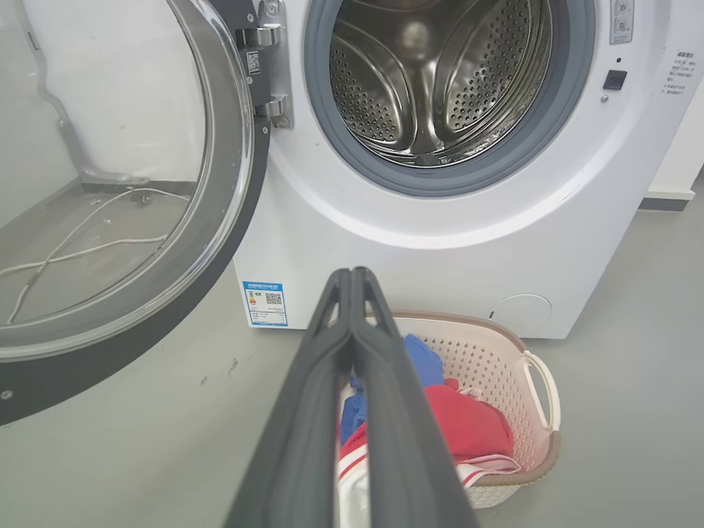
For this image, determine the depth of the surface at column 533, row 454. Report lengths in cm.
42.4 cm
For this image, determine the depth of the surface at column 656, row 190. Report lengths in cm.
106.3 cm
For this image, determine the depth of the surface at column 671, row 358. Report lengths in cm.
66.6 cm
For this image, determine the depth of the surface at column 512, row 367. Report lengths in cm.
51.5 cm
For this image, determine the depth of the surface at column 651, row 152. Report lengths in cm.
43.7 cm
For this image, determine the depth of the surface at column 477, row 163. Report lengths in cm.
49.9 cm
